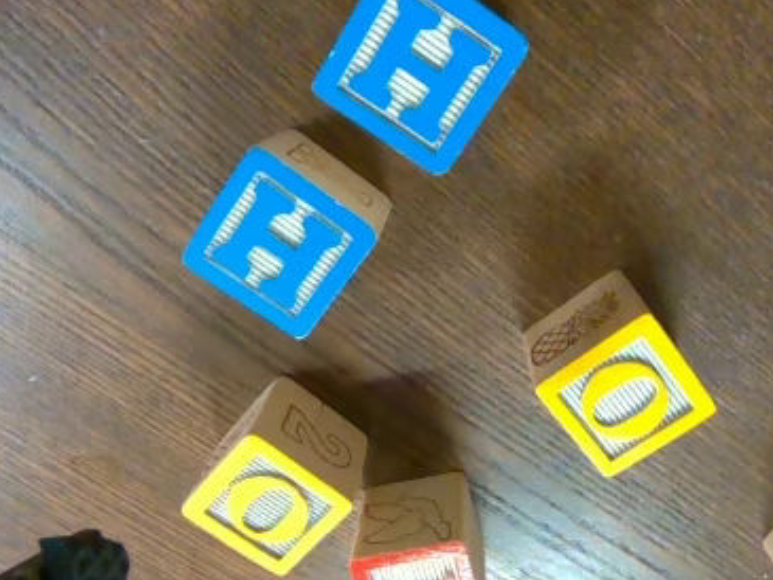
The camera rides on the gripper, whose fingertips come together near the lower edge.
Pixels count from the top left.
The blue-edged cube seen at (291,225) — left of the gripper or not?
Yes.
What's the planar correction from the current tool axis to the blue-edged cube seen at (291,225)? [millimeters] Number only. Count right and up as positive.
-34, 29
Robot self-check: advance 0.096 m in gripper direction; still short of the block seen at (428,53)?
No.
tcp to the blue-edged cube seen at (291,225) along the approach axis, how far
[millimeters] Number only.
61
